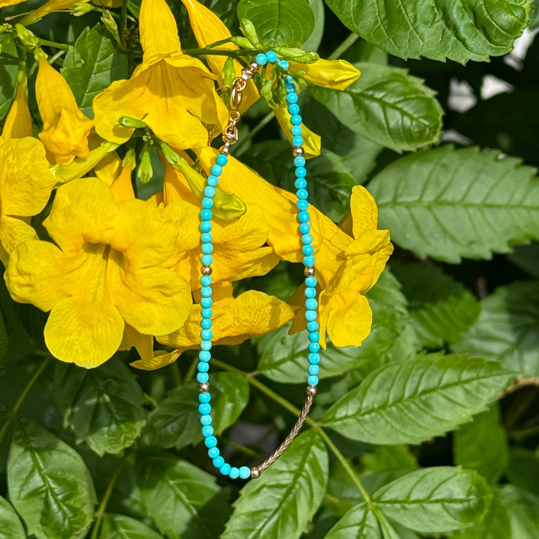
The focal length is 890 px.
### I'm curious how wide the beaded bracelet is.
around 2.4 centimeters

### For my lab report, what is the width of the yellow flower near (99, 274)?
around 3.5 centimeters

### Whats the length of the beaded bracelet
around 9.3 centimeters

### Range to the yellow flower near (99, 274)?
around 18.7 centimeters

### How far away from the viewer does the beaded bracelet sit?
around 18.5 centimeters

